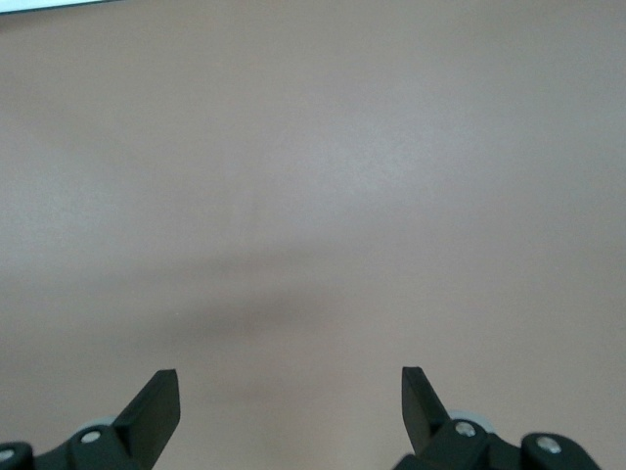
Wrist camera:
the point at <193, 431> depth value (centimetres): 66
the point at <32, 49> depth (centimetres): 60
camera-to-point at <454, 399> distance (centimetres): 64
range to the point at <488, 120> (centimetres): 59
